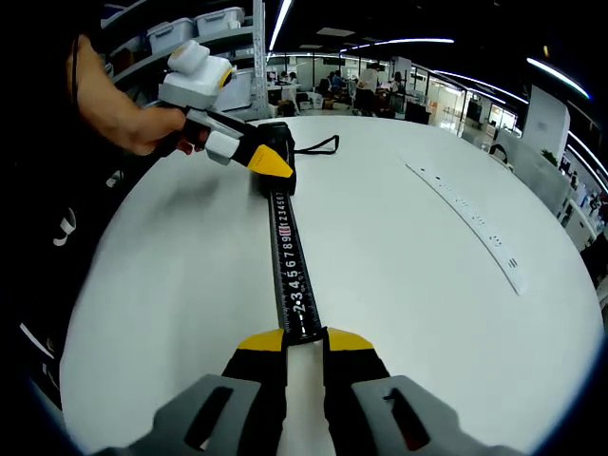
1. Would the blade located at (x=288, y=257) be more than 2.7 in from the camera in this shot? Reply YES or NO.
YES
2. How far is the blade located at (x=288, y=257) away from the surface at (x=471, y=187) in inches?
15.0 in
3. closer to camera: the surface at (x=194, y=85) or the surface at (x=405, y=107)?
The surface at (x=194, y=85)
4. Estimate how far from the lens the surface at (x=444, y=324) is. (in inches)
4.9 in
5. For this image, determine the depth of the surface at (x=471, y=187). (in inches)
11.5 in
